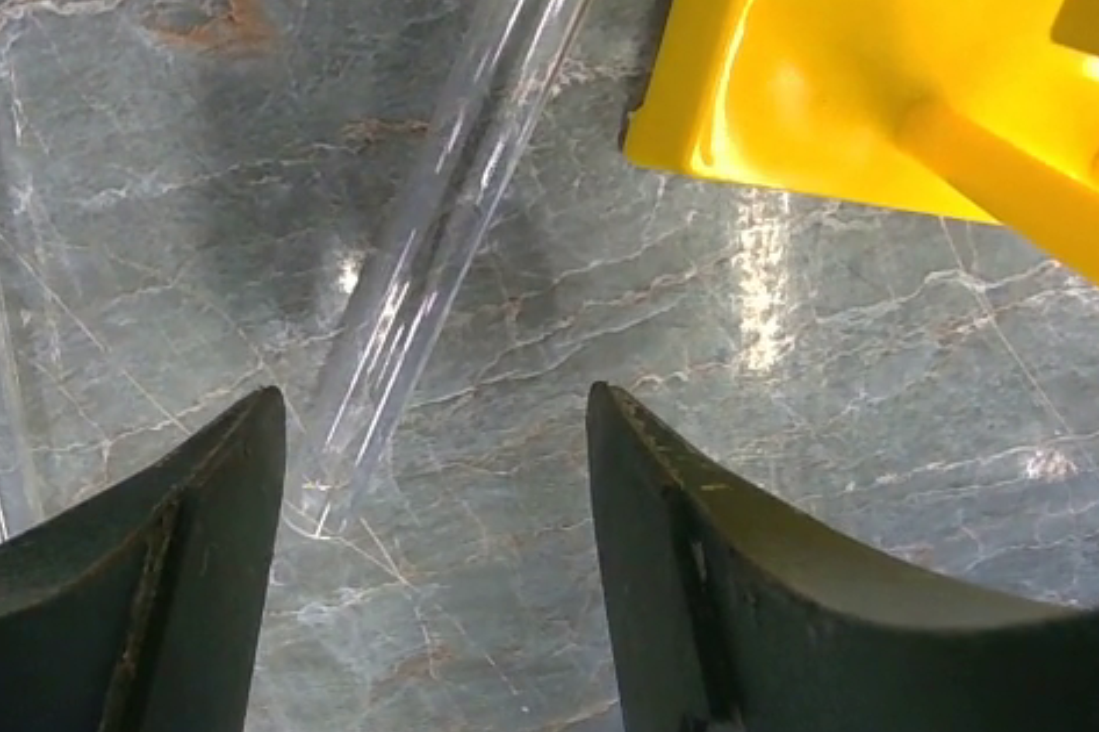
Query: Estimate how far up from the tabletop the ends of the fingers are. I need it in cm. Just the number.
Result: 2.0
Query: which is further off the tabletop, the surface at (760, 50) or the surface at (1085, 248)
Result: surface at (1085, 248)
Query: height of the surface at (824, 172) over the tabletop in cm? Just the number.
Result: 1.5
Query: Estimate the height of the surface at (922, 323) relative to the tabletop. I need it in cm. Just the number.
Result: 0.0
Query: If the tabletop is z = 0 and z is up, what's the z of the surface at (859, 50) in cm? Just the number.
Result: 1.5
